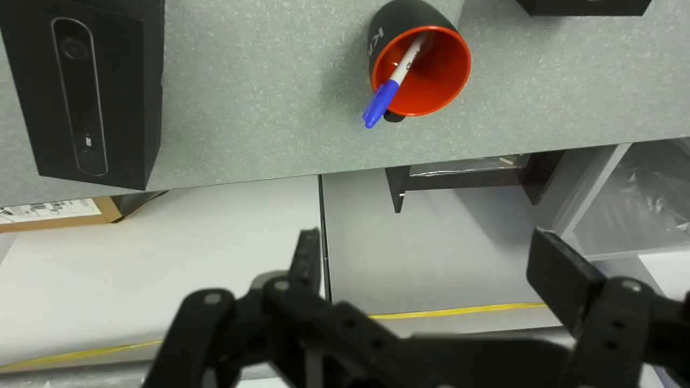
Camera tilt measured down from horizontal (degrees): 41 deg
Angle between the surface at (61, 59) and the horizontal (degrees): 1 deg
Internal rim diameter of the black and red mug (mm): 84 millimeters
